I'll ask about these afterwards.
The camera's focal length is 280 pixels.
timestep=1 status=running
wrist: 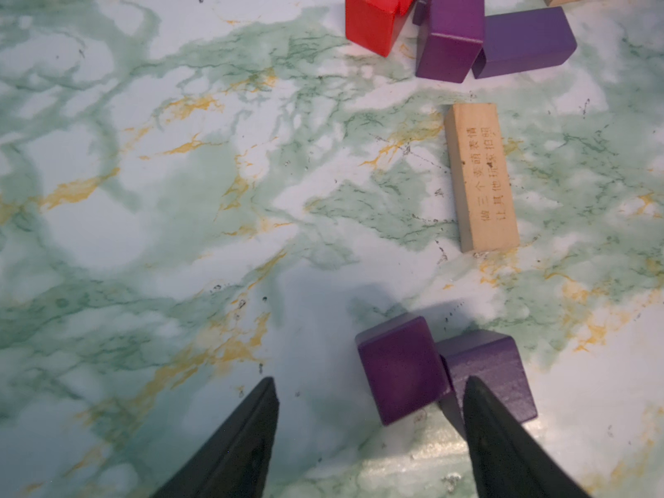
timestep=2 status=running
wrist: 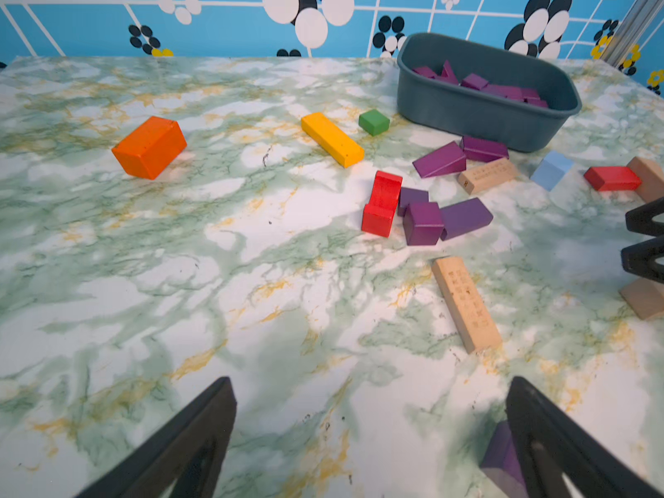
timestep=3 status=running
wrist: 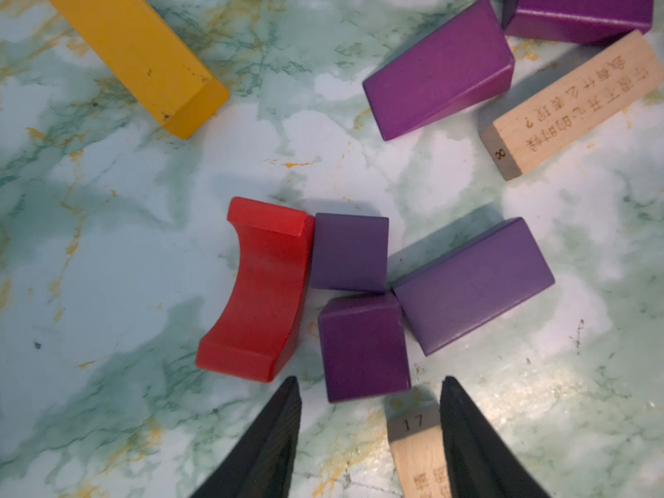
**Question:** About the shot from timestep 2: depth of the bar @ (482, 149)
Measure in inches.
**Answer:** 13.2in

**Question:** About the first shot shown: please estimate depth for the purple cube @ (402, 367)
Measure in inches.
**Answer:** 4.3in

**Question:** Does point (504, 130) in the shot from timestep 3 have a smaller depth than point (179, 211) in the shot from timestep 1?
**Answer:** Yes

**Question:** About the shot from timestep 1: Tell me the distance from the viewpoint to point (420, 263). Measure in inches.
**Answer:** 5.7in

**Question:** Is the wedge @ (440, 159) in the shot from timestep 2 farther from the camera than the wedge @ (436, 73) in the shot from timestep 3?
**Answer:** Yes

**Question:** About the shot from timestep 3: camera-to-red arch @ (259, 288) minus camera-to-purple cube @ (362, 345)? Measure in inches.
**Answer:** 0.8in

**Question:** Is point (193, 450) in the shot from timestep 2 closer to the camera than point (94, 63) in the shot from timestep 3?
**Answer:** Yes

